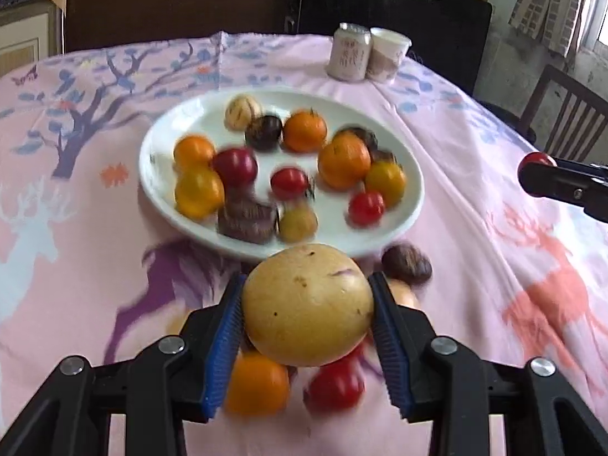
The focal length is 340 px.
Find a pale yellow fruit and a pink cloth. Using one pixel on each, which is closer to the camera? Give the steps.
Pale yellow fruit: pixel (306, 298), depth ~ 9.4 cm
Pink cloth: pixel (51, 258), depth ~ 20.6 cm
Comparison: 9.4 < 20.6
Closer: pale yellow fruit
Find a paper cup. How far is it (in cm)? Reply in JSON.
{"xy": [389, 50], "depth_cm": 52.4}
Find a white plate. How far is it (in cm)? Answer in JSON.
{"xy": [199, 116], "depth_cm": 34.8}
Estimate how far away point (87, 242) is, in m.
0.227
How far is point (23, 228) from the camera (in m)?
0.216
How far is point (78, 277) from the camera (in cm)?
20.3
